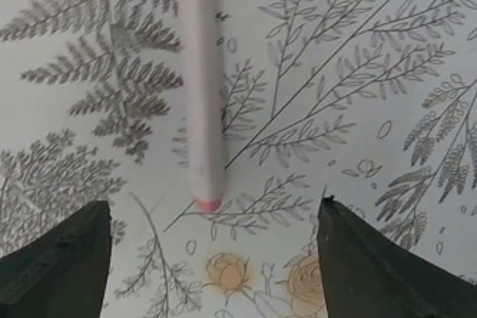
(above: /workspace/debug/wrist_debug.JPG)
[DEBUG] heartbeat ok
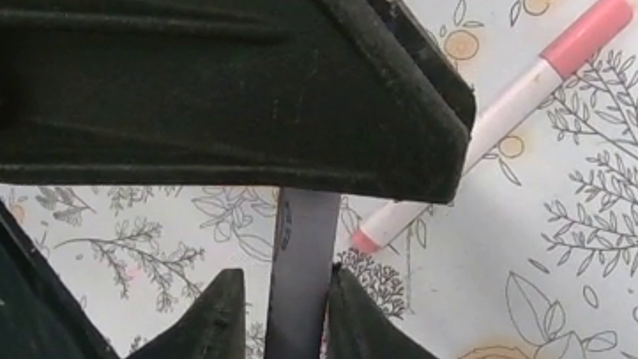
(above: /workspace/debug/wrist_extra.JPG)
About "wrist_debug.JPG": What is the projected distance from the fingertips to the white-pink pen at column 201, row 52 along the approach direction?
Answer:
73 millimeters
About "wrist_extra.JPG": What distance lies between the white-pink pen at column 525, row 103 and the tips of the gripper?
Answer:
131 millimeters
